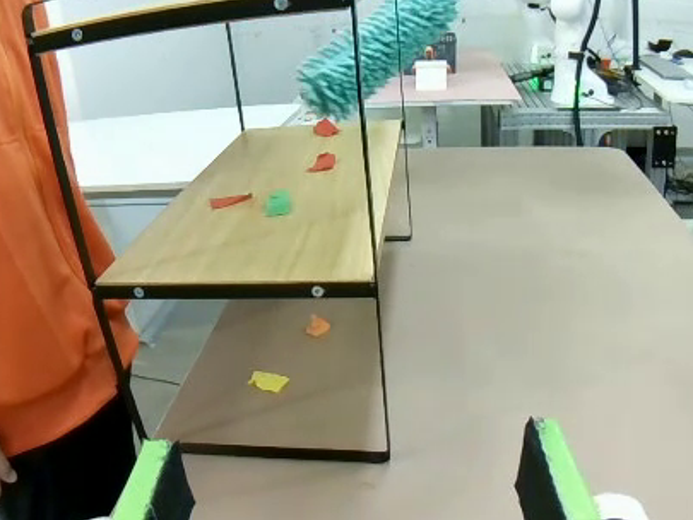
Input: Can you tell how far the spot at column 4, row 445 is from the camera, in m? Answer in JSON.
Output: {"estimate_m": 0.571}
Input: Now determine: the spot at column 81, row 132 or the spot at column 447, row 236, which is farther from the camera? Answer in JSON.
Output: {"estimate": "spot at column 81, row 132"}
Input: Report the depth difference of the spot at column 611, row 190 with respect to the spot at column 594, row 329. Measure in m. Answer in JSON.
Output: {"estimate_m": 0.317}
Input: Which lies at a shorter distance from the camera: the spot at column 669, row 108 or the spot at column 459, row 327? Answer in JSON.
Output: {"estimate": "spot at column 459, row 327"}
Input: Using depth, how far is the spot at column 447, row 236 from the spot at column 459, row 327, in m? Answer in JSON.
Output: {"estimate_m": 0.212}
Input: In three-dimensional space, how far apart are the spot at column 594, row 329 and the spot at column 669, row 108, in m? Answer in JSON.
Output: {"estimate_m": 1.710}
